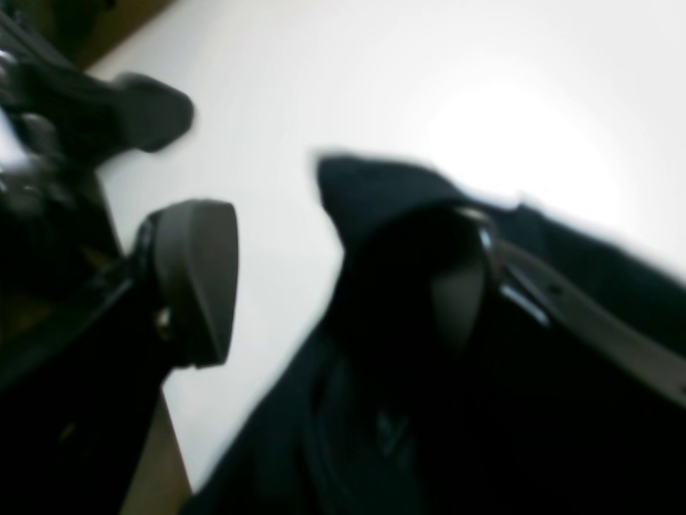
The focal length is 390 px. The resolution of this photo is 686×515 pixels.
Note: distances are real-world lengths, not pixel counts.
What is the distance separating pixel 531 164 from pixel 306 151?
134mm

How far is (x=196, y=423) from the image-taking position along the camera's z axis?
0.686 feet

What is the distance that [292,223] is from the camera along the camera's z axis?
0.240 m

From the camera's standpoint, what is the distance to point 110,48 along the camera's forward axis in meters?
0.391

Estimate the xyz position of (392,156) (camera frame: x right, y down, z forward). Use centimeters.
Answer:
(2.9, -6.1, 23.6)

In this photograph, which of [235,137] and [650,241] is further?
[235,137]

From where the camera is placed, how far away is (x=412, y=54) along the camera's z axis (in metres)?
0.262

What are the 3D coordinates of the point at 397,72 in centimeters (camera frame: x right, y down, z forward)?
(3.6, -12.2, 26.0)

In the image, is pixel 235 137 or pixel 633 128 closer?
pixel 633 128

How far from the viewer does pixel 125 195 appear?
0.974ft

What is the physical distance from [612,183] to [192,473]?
0.255 meters

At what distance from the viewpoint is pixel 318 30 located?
30.2cm

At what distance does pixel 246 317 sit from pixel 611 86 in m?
0.235

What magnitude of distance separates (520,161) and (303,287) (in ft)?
0.444

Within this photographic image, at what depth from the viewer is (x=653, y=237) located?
178 mm

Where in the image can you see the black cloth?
[388, 193]

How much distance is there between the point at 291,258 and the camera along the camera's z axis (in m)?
0.230
